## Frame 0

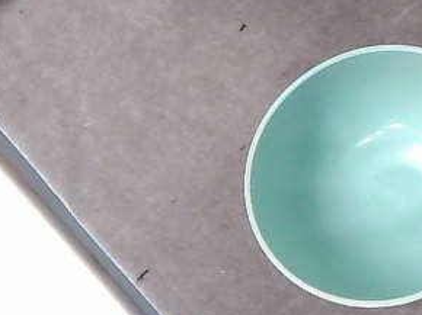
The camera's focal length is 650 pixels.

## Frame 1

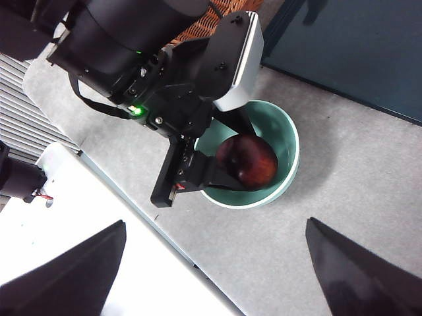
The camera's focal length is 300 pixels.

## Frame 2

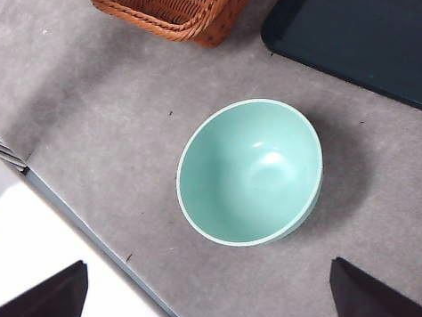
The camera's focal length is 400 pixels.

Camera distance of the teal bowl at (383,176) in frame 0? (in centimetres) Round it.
Around 33cm.
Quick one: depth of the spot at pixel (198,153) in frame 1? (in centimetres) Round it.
Around 26cm.
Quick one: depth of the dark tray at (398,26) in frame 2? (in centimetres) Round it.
Around 35cm.
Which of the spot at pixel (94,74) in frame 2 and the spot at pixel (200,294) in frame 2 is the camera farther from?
The spot at pixel (94,74) in frame 2.
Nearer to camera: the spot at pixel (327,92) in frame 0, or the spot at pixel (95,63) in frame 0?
The spot at pixel (327,92) in frame 0.
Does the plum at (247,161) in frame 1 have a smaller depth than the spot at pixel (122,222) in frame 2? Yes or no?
Yes.
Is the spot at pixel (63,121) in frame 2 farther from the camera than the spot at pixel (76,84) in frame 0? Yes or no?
Yes.
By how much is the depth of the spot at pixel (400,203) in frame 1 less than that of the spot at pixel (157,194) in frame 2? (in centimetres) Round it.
13cm.
